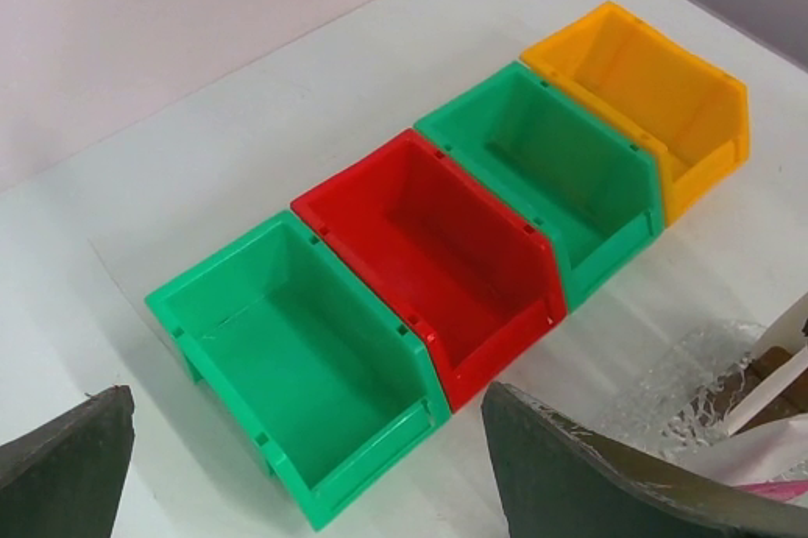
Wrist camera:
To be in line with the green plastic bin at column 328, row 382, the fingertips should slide 11 mm right.
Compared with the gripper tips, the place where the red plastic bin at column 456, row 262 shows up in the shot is higher.
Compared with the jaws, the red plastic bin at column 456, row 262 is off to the right.
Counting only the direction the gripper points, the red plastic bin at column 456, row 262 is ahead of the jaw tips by 287 mm.
